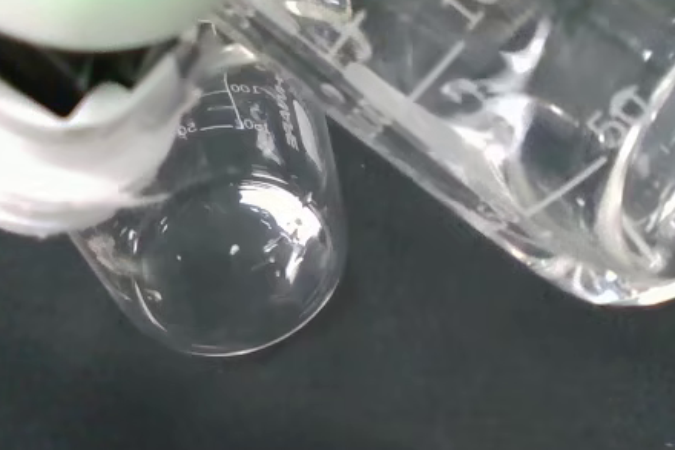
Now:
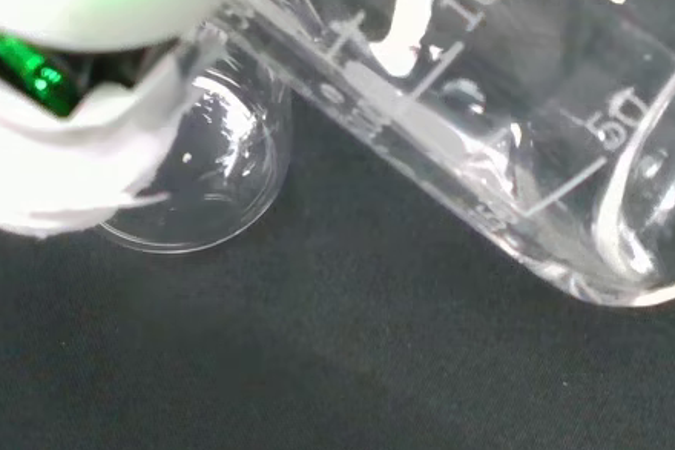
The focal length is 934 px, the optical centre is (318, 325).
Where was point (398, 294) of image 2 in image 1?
[473, 368]
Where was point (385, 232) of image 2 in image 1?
[452, 307]
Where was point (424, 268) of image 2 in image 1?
[497, 338]
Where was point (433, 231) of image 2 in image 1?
[503, 300]
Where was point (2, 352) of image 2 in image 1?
out of view
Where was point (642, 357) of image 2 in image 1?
out of view
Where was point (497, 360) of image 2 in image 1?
[590, 426]
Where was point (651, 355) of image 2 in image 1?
out of view
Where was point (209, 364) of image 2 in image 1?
out of view
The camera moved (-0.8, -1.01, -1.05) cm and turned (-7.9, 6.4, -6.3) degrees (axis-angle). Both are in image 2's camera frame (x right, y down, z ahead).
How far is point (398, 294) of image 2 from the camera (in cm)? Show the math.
In image 1: (473, 368)
Lens distortion: small
With the camera's turn undone = (473, 368) rotated by (7.9, -6.4, 6.3) degrees = (369, 250)
Disparity in y = 250 - 294 = -44 px
Pixels from centre = 250 - 325 = -75 px
Depth = (focal length * move down - pixels from centre * move ahead) / disparity = (934 * (-1.01) - (-75) * (-1.05)) / (-44) = (-943.34 - 78.75) / (-44) = -1022.09 / (-44) = 23.2 cm
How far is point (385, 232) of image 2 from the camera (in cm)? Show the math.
In image 1: (452, 307)
Lens distortion: small
With the camera's turn undone = (452, 307) rotated by (7.9, -6.4, 6.3) degrees = (356, 187)
Disparity in y = 187 - 232 = -45 px
Pixels from centre = 187 - 325 = -138 px
Depth = (focal length * move down - pixels from centre * move ahead) / disparity = (934 * (-1.01) - (-138) * (-1.05)) / (-45) = (-943.34 - 144.9) / (-45) = -1088.24 / (-45) = 24.2 cm
